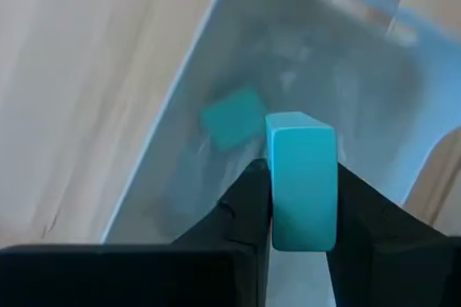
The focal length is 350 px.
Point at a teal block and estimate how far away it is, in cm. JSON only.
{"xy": [301, 137], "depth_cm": 8.1}
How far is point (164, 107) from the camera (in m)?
0.237
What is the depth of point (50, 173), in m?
0.238
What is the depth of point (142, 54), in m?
0.233
